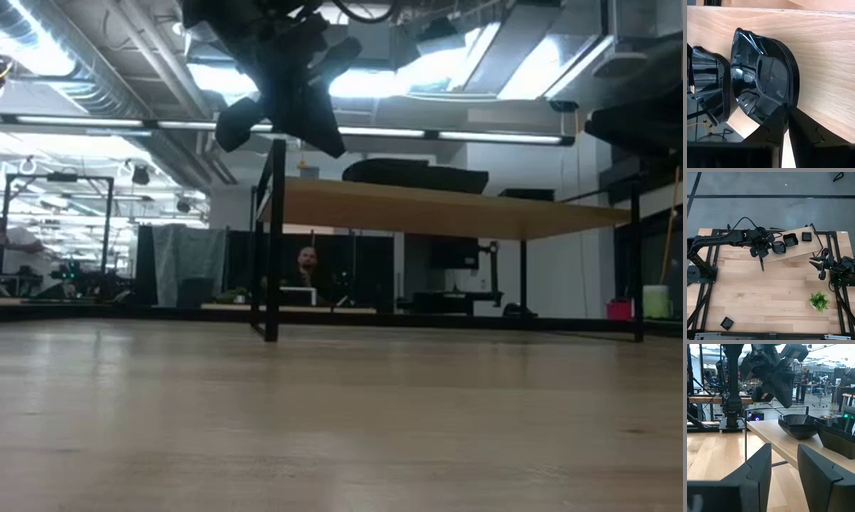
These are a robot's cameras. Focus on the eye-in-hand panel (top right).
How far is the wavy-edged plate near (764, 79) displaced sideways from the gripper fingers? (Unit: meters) 0.018 meters to the left
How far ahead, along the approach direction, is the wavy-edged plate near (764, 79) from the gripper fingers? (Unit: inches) 1.4 inches
